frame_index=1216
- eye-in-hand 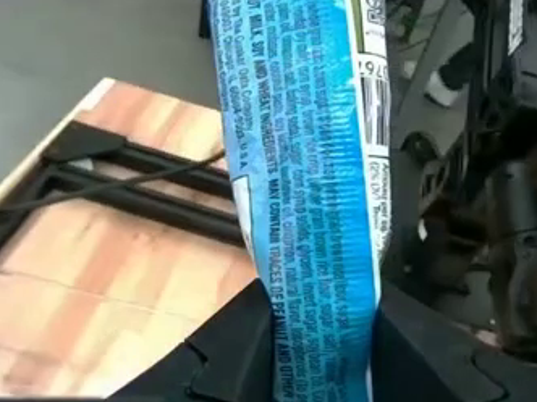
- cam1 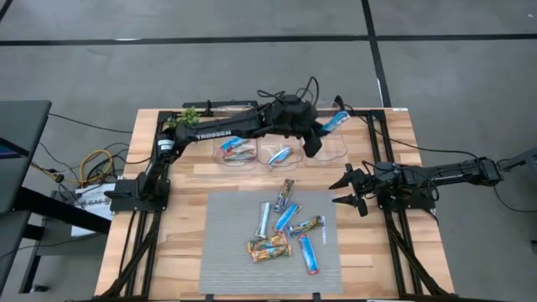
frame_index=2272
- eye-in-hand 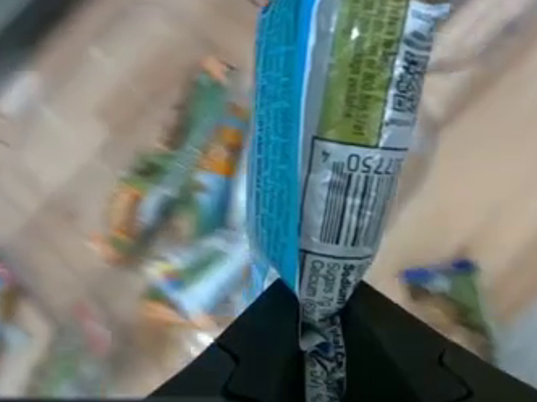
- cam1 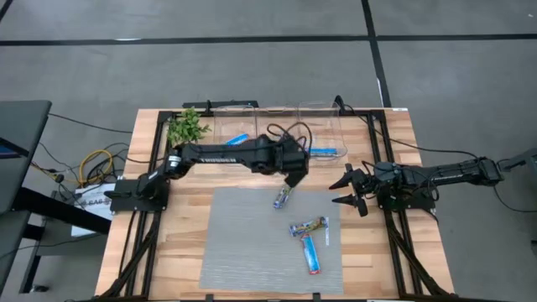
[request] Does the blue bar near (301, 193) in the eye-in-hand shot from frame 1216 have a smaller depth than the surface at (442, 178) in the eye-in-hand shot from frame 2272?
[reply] yes
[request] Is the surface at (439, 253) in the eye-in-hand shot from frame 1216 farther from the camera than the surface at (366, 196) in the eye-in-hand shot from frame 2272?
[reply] yes
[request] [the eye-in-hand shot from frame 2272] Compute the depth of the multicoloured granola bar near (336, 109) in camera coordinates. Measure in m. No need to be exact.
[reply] roughly 0.08 m
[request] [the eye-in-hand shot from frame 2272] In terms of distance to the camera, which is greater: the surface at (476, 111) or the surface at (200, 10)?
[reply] the surface at (200, 10)
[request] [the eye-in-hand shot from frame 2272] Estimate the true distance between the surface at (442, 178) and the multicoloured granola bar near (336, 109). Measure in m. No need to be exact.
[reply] roughly 0.23 m
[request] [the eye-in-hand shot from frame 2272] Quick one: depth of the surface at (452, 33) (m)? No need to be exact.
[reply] roughly 0.31 m
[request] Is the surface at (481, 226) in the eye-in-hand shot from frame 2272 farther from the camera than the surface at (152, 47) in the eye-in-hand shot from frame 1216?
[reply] no
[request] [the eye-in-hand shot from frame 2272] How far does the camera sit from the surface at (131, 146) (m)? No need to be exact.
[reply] roughly 0.34 m
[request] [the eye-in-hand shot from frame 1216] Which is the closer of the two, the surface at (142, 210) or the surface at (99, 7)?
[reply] the surface at (142, 210)
